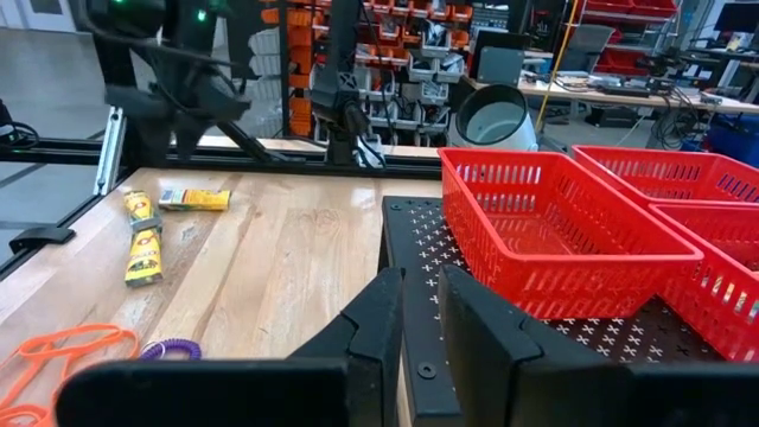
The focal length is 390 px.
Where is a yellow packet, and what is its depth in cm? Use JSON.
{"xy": [178, 199], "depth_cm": 57.0}
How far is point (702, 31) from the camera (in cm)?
405.7
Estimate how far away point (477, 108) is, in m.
0.632
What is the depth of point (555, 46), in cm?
395.0
